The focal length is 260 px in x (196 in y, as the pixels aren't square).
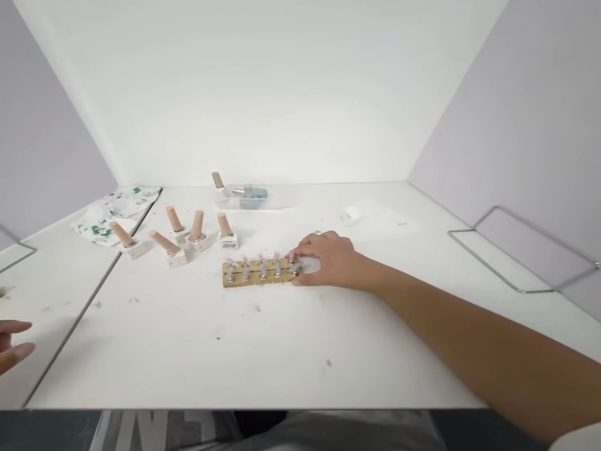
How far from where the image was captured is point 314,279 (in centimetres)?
35.1

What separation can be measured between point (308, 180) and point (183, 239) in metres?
0.343

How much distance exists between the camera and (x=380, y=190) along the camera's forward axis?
606 millimetres

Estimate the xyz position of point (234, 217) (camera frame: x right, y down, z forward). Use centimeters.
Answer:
(-13.0, -2.0, 48.0)

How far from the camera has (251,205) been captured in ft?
1.617

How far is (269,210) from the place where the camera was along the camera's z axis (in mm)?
503

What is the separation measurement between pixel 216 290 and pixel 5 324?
0.215 m

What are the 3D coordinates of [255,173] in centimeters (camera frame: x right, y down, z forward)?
(-10.7, -16.0, 57.3)

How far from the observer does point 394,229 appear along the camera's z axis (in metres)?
0.492

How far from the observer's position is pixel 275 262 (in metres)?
0.370

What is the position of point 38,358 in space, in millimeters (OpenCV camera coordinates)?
(-286, 194, 244)

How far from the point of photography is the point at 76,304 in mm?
298

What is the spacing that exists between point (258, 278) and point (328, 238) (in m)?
0.132

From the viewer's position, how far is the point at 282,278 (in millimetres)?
369

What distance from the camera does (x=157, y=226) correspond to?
445 millimetres
